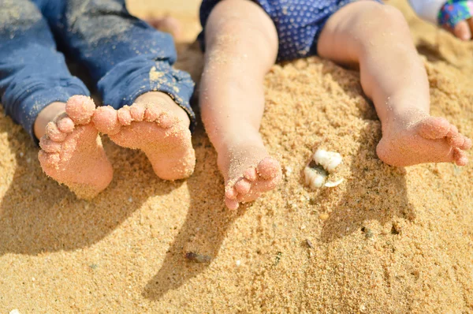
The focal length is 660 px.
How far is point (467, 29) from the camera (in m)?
1.06
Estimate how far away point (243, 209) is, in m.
0.84
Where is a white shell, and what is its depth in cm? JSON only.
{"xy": [327, 159], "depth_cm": 83.6}
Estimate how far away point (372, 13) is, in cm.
94.3
